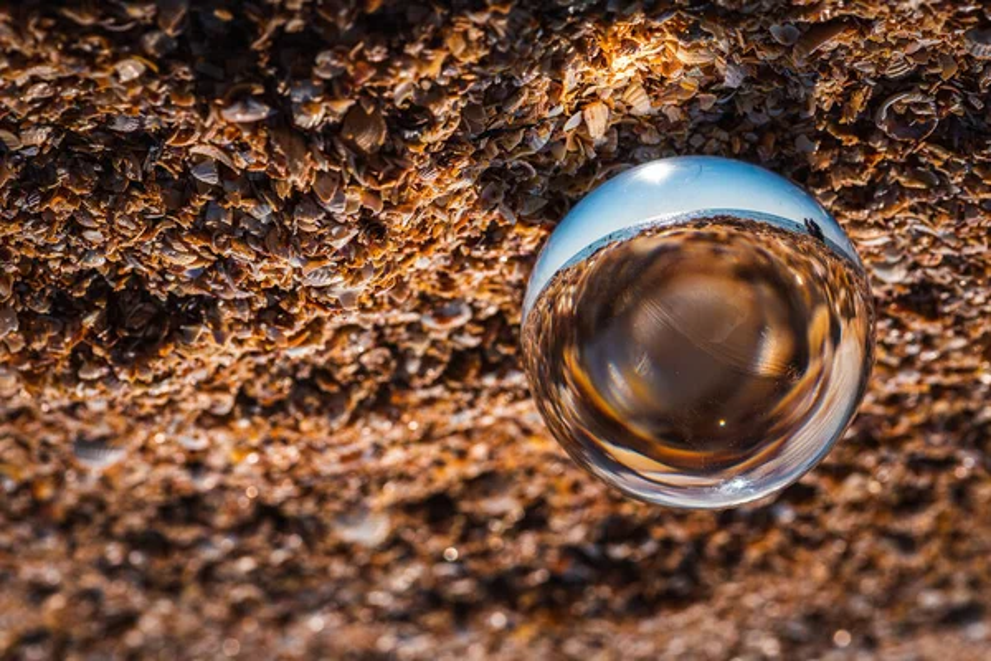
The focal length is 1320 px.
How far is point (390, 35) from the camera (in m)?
0.29
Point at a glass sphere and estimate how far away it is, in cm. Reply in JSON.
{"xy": [697, 332], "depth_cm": 30.3}
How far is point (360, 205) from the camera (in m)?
0.32
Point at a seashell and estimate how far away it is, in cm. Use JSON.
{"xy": [905, 121], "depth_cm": 32.9}
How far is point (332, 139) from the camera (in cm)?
30.7
